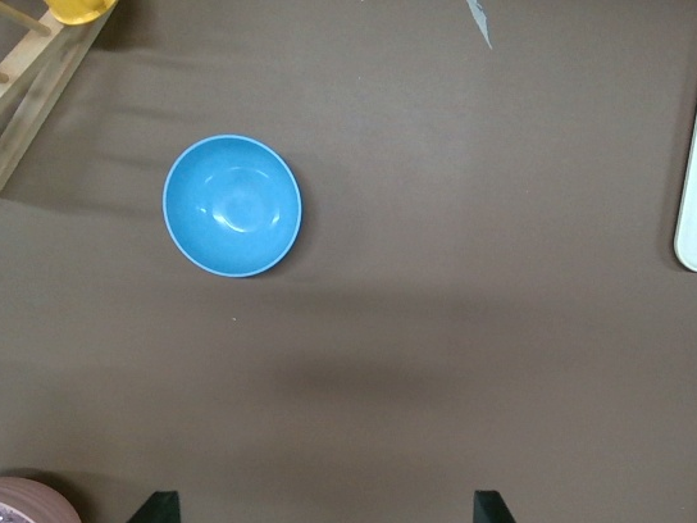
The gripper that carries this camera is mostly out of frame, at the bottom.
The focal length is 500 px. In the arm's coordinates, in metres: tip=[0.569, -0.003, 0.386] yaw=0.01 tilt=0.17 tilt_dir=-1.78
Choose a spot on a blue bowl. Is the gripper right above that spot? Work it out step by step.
Blue bowl: at (232, 201)
Going straight down, the gripper lands at: (363, 278)
Error right in the image ≈ -0.136 m
Error up in the image ≈ 0.086 m
Image right, in the arm's axes = (cos(yaw), sin(yaw)) = (cos(0.01), sin(0.01)) = (1.000, 0.010)
Image up, in the arm's axes = (-sin(yaw), cos(yaw)) = (-0.010, 1.000)
Move = error right × image right + error up × image up = -0.136 × (1.000, 0.010) + 0.086 × (-0.010, 1.000) = (-0.137, 0.085) m
Target = tip + move = (0.569, -0.003) + (-0.137, 0.085) = (0.432, 0.082) m
Distance to move = √((-0.137)² + 0.085²) = 0.161 m
Lined up (within 0.02 m)? 0.161 ≥ 0.02, so no
